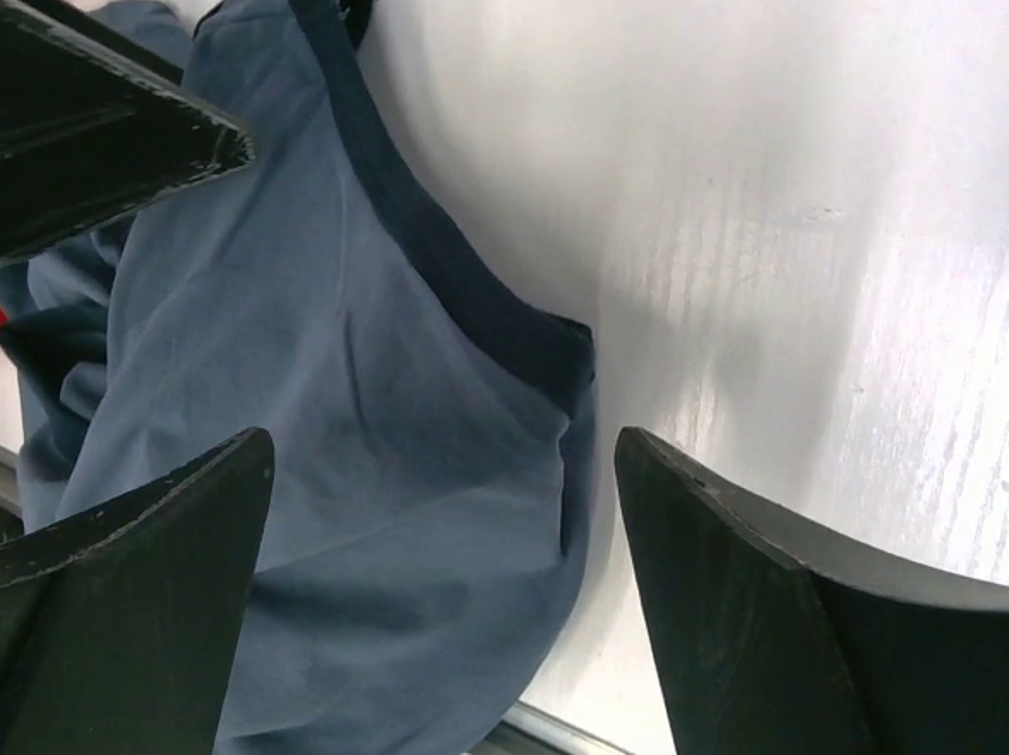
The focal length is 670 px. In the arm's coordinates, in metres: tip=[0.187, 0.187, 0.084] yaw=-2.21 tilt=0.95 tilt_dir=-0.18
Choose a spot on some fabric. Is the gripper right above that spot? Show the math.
Fabric: at (298, 297)
Where the gripper would land: (489, 427)
Gap right in the image ≈ -0.064 m
Gap up in the image ≈ 0.033 m
Image right, in the arm's axes = (cos(yaw), sin(yaw)) = (cos(-2.21), sin(-2.21)) = (-0.597, -0.803)
Image up, in the arm's axes = (-sin(yaw), cos(yaw)) = (0.803, -0.597)
Move = gap right × image right + gap up × image up = -0.064 × (-0.597, -0.803) + 0.033 × (0.803, -0.597) = (0.065, 0.032) m
New position = tip + move = (0.187, 0.187) + (0.065, 0.032) = (0.252, 0.219) m
Distance to move = √(0.065² + 0.032²) = 0.072 m
Lined up (within 0.02 m)? 0.072 ≥ 0.02, so no
